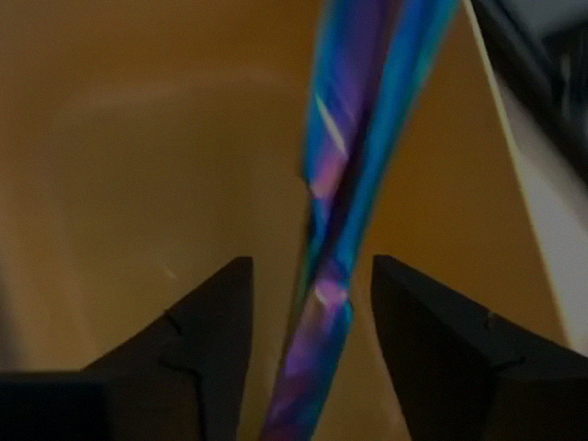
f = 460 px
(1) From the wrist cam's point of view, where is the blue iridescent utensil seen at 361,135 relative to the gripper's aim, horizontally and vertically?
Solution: 7 mm right / 35 mm up
